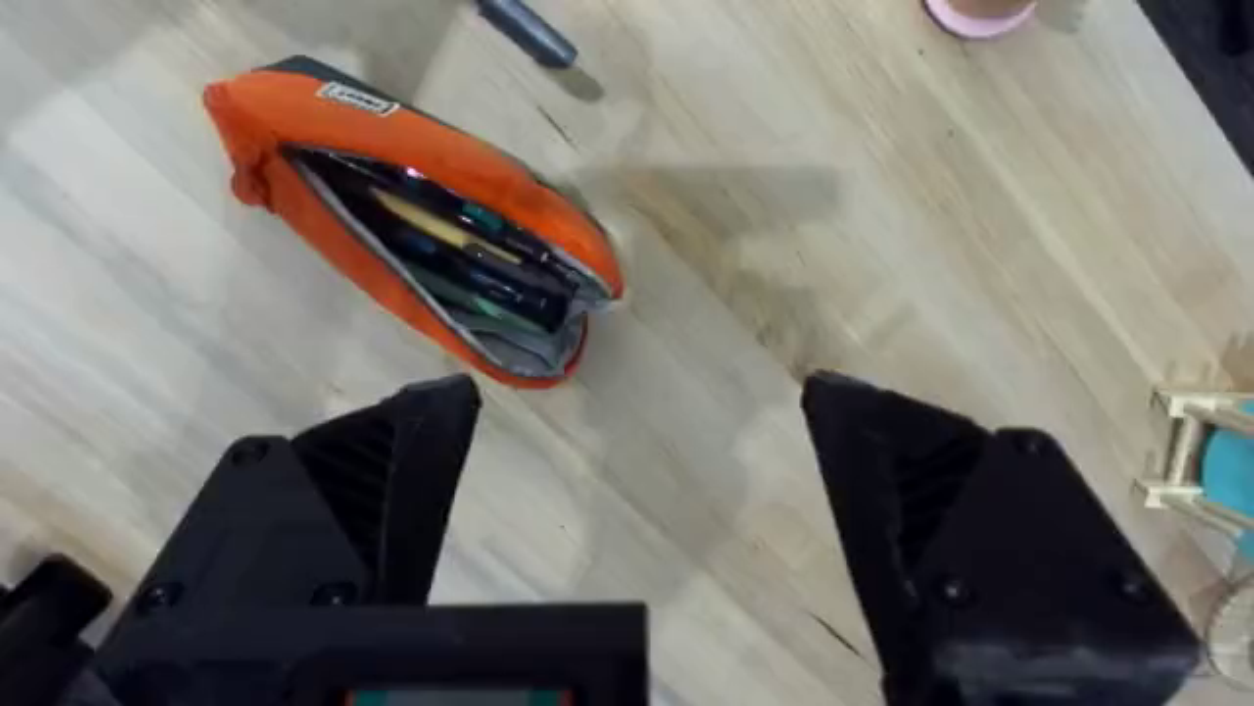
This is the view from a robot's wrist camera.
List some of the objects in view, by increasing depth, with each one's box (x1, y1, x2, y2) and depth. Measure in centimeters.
1. orange pencil case: [204, 57, 623, 388], 39.7 cm
2. small wooden chair: [1138, 388, 1254, 537], 48.8 cm

